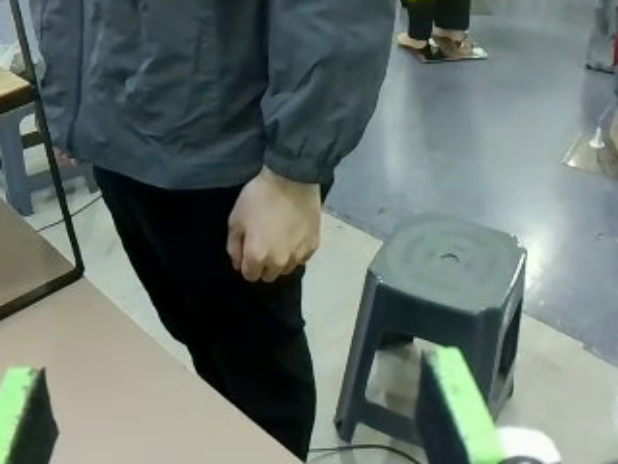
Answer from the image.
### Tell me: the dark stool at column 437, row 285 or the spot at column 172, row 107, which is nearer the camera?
The spot at column 172, row 107

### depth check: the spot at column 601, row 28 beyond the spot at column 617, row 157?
Yes

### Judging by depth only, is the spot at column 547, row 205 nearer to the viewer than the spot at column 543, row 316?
No

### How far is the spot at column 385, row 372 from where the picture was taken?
4.8 feet

